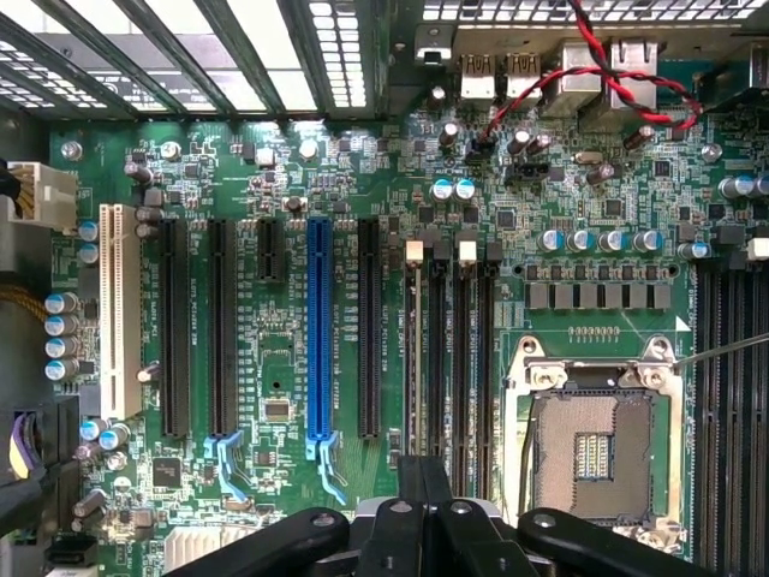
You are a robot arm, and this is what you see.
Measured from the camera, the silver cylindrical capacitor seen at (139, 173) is 7.6 in away.
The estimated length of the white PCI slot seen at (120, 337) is 3.3 in.
